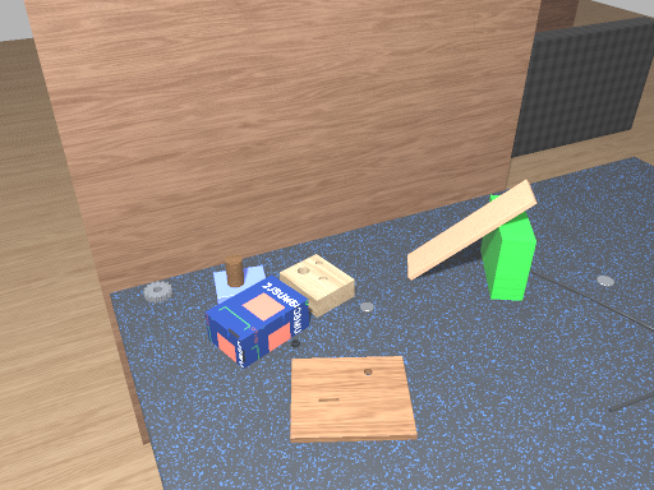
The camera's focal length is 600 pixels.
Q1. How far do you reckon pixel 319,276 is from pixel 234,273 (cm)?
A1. 11.6

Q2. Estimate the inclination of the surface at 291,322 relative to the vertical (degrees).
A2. 0

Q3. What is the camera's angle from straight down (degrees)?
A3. 56

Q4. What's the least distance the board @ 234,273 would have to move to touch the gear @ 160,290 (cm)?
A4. 5.9

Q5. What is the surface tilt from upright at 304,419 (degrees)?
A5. 90

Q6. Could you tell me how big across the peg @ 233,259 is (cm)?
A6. 2.4

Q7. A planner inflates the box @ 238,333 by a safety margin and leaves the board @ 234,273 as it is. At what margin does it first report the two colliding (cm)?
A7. 1.2

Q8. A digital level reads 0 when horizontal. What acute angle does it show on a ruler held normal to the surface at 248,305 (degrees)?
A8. 90

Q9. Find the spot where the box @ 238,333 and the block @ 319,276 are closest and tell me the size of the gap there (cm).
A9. 2.0

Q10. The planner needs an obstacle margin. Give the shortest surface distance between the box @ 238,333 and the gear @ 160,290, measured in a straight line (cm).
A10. 10.5

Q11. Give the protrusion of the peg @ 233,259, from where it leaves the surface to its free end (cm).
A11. 4.0

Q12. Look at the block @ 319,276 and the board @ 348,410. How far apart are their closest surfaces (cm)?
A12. 8.2

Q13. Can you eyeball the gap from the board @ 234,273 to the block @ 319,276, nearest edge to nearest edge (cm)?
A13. 1.7

